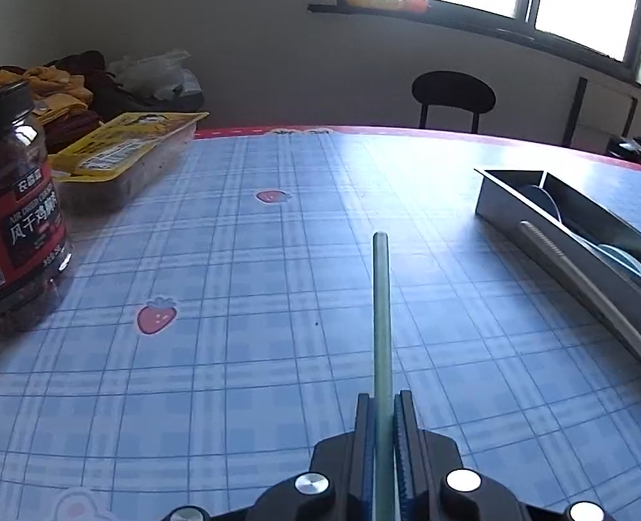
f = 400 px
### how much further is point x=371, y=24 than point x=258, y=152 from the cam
62.7cm

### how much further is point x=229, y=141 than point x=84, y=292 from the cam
23.7cm

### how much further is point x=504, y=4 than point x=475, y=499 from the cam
109.0cm

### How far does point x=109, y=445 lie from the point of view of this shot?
14.5cm

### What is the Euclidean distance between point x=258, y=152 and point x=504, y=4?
133.2cm

